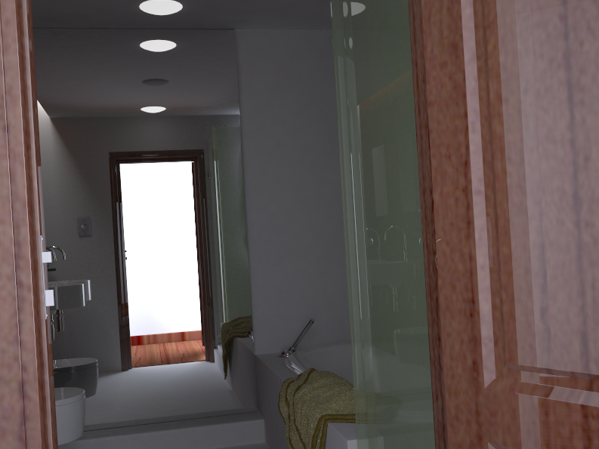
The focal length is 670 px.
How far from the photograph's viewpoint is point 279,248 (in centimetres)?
388

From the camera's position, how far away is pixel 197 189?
3.76 meters

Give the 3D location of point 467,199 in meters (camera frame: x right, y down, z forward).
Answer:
(0.28, -0.04, 1.13)

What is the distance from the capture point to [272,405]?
3.36 metres

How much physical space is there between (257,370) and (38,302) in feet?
9.21

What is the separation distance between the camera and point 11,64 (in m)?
1.04

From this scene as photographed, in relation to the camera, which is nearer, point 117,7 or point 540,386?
point 540,386

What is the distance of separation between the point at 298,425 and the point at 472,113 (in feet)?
5.89

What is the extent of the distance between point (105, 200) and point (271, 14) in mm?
1356

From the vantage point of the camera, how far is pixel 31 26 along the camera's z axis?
1120 millimetres

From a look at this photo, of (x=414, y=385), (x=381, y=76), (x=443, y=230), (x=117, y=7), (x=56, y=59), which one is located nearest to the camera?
(x=443, y=230)

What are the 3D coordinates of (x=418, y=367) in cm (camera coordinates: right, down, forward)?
(30, 36, 167)

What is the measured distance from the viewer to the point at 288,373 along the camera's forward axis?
3.21m

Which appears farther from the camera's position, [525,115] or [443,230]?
[443,230]

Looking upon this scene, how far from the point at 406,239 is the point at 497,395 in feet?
2.15

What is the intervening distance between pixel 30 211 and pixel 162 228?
8.75 ft

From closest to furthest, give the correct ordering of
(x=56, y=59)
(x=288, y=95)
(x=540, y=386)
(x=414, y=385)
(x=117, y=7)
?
1. (x=540, y=386)
2. (x=414, y=385)
3. (x=117, y=7)
4. (x=56, y=59)
5. (x=288, y=95)

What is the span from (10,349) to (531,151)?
0.86 metres

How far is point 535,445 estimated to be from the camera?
1042mm

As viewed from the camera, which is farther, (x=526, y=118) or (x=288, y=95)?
(x=288, y=95)

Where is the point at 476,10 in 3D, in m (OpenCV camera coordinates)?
(0.29, -0.35, 1.12)

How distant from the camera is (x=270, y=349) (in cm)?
384

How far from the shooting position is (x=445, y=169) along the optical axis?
1.16 metres
